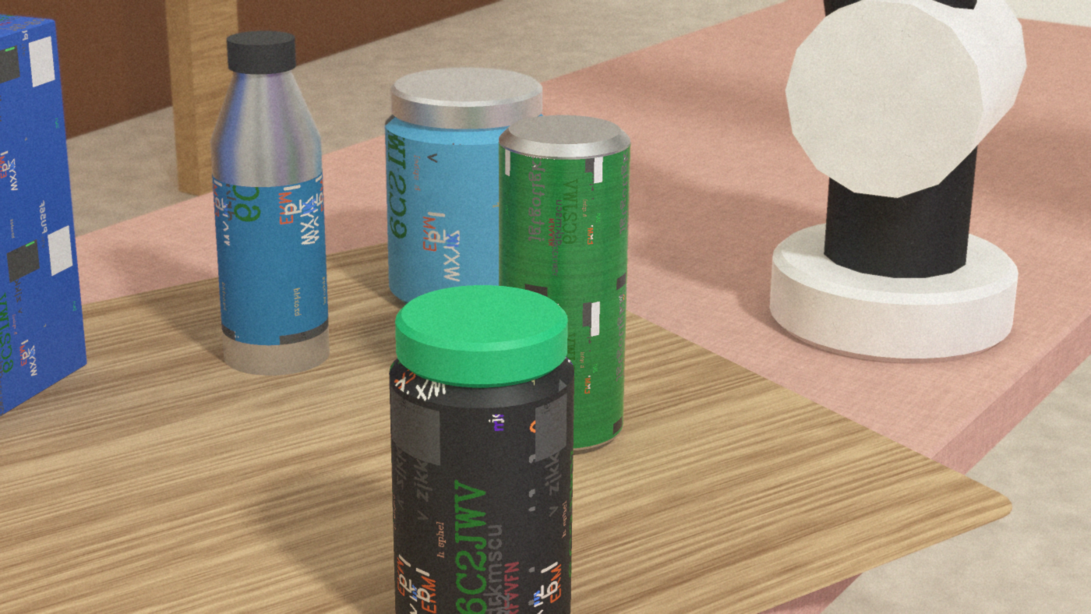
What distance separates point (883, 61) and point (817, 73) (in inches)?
1.24

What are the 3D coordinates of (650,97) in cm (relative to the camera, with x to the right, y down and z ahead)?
(7.9, -15.8, 129.9)

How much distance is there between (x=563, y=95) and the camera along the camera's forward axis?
1301mm

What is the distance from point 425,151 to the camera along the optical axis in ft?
2.73

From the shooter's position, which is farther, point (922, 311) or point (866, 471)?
point (922, 311)

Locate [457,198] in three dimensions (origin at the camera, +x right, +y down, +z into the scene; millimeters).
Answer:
(-42, -53, 838)

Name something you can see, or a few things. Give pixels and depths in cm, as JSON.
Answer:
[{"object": "can", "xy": [573, 249], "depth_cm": 68.4}]

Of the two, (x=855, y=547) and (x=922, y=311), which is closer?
(x=855, y=547)

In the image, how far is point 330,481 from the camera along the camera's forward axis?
2.285 ft

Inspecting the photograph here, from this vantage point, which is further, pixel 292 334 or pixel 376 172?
pixel 376 172

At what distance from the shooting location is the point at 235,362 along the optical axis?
80.1cm

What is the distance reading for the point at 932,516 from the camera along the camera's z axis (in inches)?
26.45

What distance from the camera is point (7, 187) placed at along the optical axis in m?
0.73

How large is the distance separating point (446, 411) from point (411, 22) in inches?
181.16

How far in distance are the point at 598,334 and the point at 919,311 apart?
0.18 m

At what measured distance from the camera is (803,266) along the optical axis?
0.84 metres

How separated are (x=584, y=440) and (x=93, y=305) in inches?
11.86

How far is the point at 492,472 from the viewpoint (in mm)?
543
